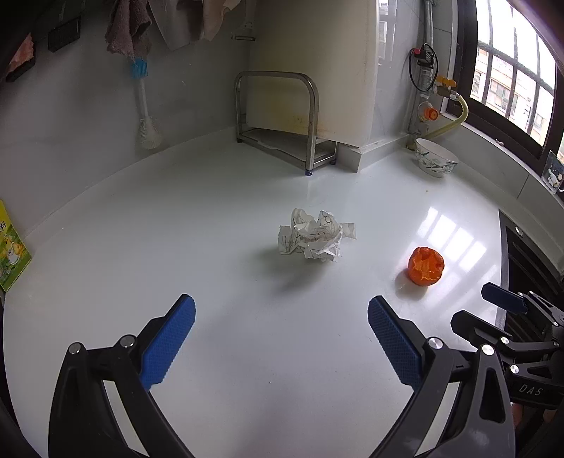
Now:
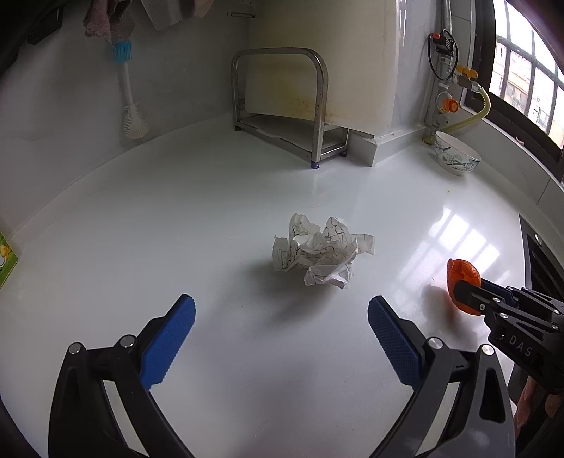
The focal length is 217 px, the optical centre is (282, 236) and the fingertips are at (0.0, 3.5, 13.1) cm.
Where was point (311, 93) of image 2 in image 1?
[304, 112]
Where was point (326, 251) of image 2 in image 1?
[319, 236]
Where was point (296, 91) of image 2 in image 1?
[291, 109]
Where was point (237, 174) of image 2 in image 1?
[242, 181]
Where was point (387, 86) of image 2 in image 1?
[367, 106]
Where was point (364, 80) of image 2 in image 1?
[348, 101]
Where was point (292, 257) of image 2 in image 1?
[293, 243]
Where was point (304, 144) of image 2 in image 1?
[299, 155]
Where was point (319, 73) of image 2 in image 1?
[311, 95]
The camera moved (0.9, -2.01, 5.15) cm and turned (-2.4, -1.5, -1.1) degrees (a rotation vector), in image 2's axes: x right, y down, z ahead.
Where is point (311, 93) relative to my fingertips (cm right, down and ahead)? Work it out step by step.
Same point in image 1: (304, 112)
Lens distortion: too large to triangulate
Depth by eye ~ 23.1 cm
Right of the camera ~ 3.7 cm
Down from the camera ~ -18.2 cm
From the fingertips = (right, down, depth) - fingertips = (3.7, -18.2, 23.1) - (0.0, 3.5, 13.1) = (3.7, -21.7, 10.0) cm
Between the fingers? no
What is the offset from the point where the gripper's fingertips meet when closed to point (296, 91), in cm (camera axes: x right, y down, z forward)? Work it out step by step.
Same point in image 1: (291, 109)
Lens distortion: too large to triangulate
Depth by eye ~ 24.7 cm
Right of the camera ~ 1.9 cm
Down from the camera ~ -19.8 cm
From the fingertips = (right, down, depth) - fingertips = (1.9, -19.8, 24.7) - (0.0, 3.5, 13.1) = (1.9, -23.3, 11.6) cm
Between the fingers? no
